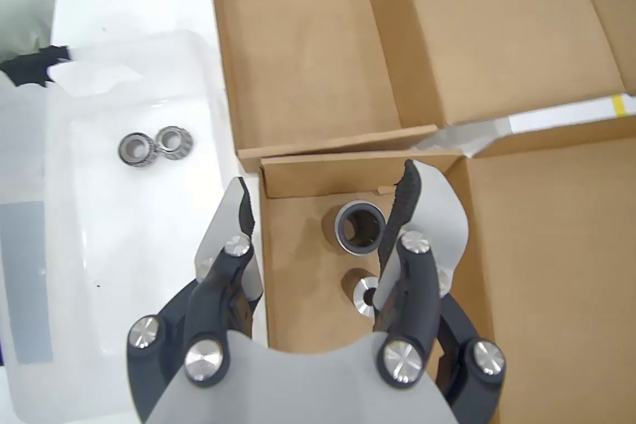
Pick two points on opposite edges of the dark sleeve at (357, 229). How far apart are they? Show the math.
Actual size: about 4.9 cm
Edges: (349, 253), (367, 201)
Size in the image = sqrt((367 - 349)^2 + (253 - 201)^2) = 55 px
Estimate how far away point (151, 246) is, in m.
0.287
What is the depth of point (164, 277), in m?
0.284
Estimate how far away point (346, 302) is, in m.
0.294
